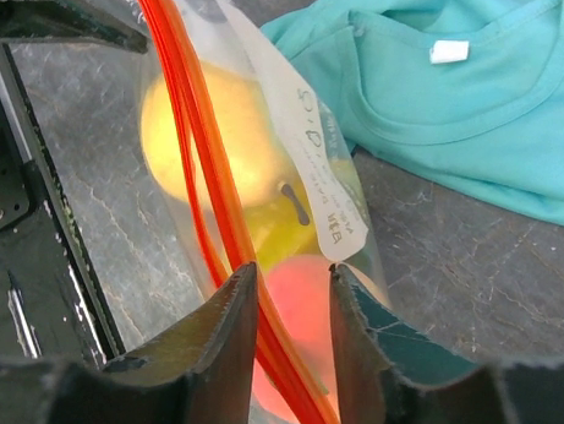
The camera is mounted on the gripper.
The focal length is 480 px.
- In three-dimensional space, how far apart are the spot at (382, 53) and the spot at (141, 294)?
[A] 11.1in
[B] 17.4in
- [A] 11.1in
- Given the spot at (299, 268) and the spot at (141, 294), return the one farther from the camera.
[A] the spot at (299, 268)
[B] the spot at (141, 294)
- [B] the spot at (141, 294)
- How much distance lies between the spot at (198, 132) and the spot at (299, 268), point to point?
[A] 7.0in
[B] 3.4in
- [B] 3.4in
- Give me the range from the camera to the spot at (382, 53).
[A] 45.9in
[B] 13.7in
[C] 25.1in
- [B] 13.7in
- The spot at (220, 338) vs the spot at (21, 242), which is nearer the lens?
[A] the spot at (220, 338)
[B] the spot at (21, 242)
- [A] the spot at (220, 338)
- Find out if the spot at (198, 132) is farther than 2.5in from the camera
[A] Yes
[B] No
- [A] Yes
- At what distance from the camera does the spot at (22, 338) appear?
[A] 4.7in
[B] 9.1in
[C] 33.5in
[D] 17.4in
- [D] 17.4in
- What is the Euclidean distance between the spot at (21, 242) and the spot at (220, 338)?
[A] 17.4in
[B] 3.8in
[C] 1.8in
[D] 8.2in
- [A] 17.4in
